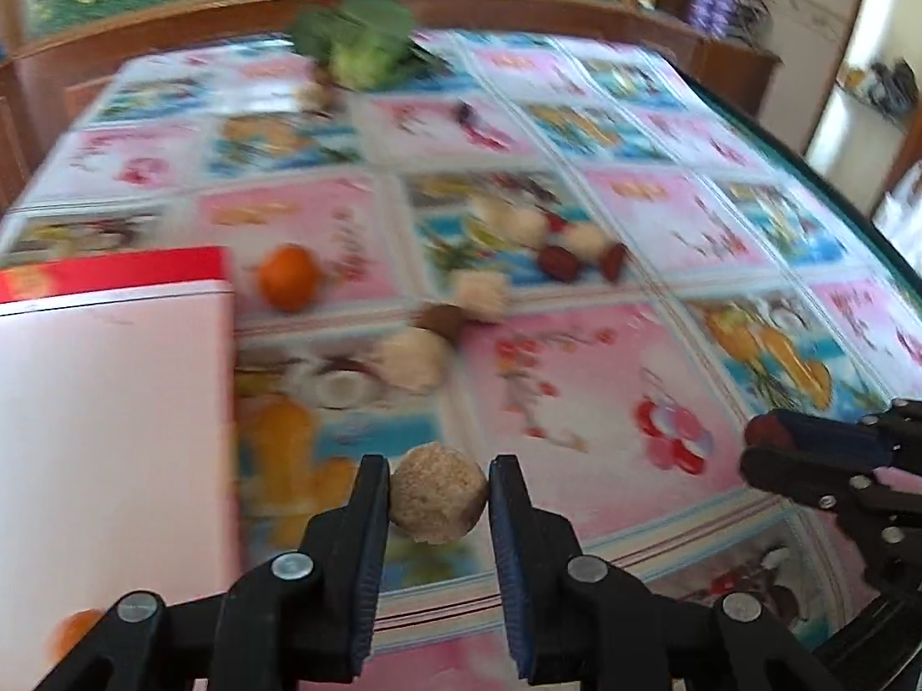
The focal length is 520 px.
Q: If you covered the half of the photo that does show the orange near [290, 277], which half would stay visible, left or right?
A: right
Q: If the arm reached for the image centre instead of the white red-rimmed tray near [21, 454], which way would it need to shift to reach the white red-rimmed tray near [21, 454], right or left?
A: left
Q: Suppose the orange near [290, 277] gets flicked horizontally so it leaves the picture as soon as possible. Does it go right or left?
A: left
